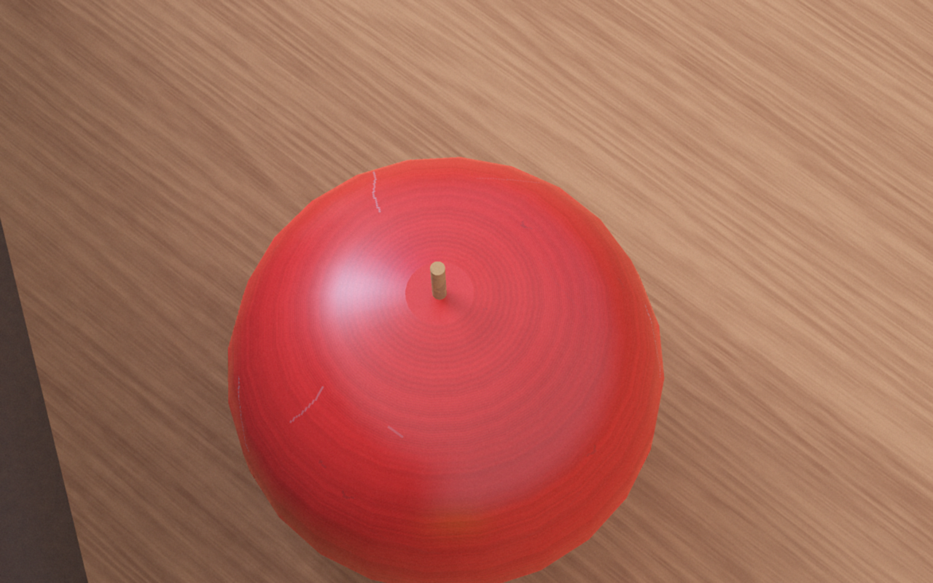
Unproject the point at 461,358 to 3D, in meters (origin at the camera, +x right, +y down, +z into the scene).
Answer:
(-0.001, 0.011, 0.327)

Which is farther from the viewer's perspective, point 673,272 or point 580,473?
point 673,272

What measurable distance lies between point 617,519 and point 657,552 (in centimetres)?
1.0

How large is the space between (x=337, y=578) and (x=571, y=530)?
0.209ft

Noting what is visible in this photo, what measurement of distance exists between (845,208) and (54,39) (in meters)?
0.18

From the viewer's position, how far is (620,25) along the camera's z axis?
1.439 feet

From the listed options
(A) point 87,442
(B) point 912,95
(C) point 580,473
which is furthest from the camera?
(B) point 912,95

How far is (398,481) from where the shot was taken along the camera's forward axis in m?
0.33

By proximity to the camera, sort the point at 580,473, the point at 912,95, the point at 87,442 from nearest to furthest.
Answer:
the point at 580,473
the point at 87,442
the point at 912,95

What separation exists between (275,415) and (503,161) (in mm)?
109

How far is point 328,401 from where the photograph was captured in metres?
0.33

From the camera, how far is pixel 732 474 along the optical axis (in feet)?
1.30

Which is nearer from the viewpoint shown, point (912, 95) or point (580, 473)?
point (580, 473)

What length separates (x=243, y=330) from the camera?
1.145 feet

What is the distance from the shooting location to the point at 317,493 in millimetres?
337

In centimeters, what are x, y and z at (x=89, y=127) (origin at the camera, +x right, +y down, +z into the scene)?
(-8.4, -3.6, 43.1)

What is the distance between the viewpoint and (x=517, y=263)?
1.098ft

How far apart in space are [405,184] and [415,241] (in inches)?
0.59

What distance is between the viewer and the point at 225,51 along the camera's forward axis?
43.8 cm

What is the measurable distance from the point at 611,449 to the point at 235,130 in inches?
5.28

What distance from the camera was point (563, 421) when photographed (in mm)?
331

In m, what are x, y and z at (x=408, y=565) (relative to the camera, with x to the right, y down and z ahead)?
(-0.010, 0.048, 0.342)
